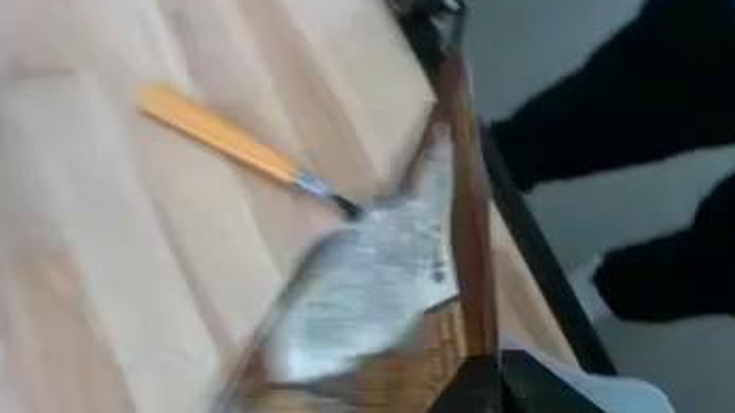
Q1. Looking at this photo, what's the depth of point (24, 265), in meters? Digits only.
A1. 0.346

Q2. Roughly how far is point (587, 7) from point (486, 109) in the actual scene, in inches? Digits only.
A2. 17.9

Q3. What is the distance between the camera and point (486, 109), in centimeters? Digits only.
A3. 149.5

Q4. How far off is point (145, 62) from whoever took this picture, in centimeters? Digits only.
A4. 40.8

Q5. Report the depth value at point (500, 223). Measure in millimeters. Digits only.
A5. 419

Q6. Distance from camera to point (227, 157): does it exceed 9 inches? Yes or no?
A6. Yes

